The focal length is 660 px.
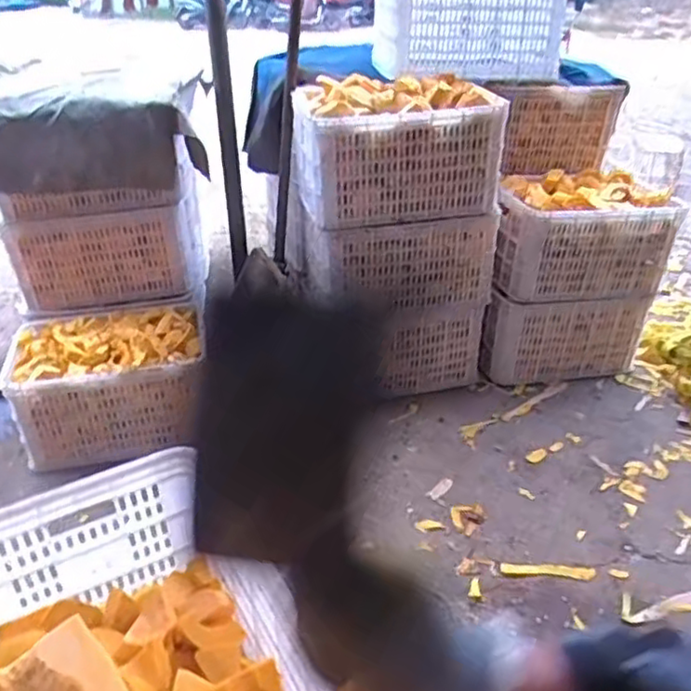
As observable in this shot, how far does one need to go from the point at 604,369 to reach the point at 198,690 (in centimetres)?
174.2

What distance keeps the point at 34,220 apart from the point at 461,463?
1334 mm

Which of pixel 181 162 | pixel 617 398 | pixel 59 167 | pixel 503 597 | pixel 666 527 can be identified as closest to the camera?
pixel 503 597

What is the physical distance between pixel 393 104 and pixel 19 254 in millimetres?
1125

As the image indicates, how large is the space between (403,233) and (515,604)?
93.9cm

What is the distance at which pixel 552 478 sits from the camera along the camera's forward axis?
5.491 ft

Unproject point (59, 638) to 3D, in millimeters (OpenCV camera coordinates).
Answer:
(-186, 190, 430)

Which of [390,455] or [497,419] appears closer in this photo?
[390,455]

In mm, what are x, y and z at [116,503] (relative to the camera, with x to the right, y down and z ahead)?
(-327, 226, 947)

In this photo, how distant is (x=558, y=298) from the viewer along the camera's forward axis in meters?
2.002

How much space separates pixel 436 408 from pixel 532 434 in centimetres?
27.1

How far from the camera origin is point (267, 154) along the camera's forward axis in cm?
213.4

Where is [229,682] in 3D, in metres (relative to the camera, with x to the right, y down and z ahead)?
(-0.144, 0.416, 0.820)

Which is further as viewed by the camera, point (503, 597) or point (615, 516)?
point (615, 516)

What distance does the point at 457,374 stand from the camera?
199.6cm

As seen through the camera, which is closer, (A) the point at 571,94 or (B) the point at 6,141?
(B) the point at 6,141

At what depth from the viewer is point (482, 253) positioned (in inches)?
73.51

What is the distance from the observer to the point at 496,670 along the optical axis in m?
0.322

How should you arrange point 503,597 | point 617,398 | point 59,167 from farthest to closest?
point 617,398 → point 59,167 → point 503,597

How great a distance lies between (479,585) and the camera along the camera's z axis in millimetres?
1386

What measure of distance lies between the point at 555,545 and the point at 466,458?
322mm

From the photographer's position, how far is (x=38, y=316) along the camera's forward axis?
1924mm

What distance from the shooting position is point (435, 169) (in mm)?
1746
